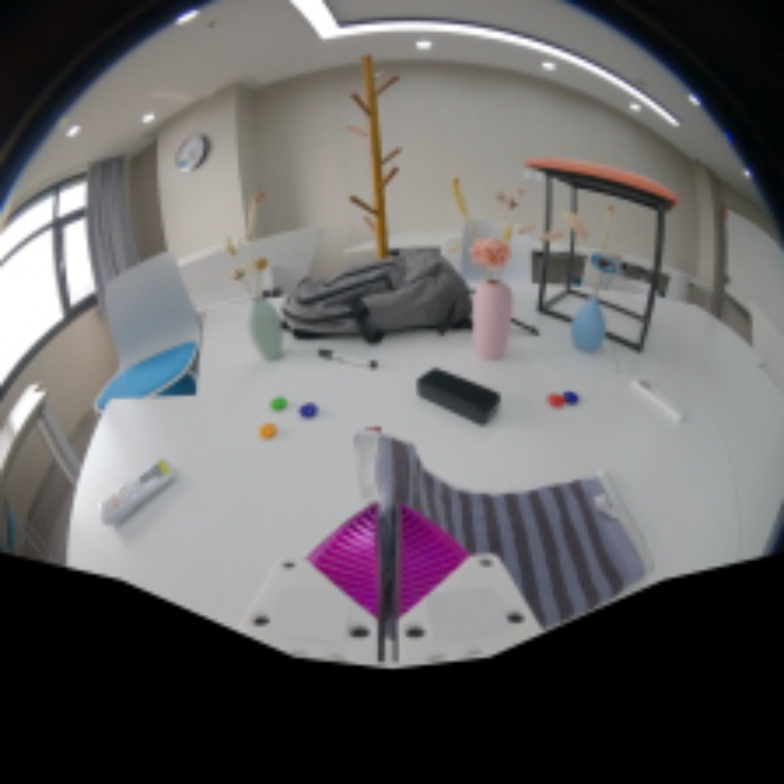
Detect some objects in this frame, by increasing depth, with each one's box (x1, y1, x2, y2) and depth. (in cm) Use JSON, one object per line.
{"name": "black case", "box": [416, 368, 500, 424], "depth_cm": 44.7}
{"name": "pink vase", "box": [472, 280, 511, 360], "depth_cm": 53.7}
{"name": "blue vase", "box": [570, 298, 606, 354], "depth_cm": 57.1}
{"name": "green vase", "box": [248, 298, 284, 360], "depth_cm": 60.1}
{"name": "gray backpack", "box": [284, 248, 472, 343], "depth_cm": 65.9}
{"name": "blue and white chair", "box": [94, 252, 200, 413], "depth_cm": 86.9}
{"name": "wooden coat rack", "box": [346, 56, 402, 259], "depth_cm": 106.1}

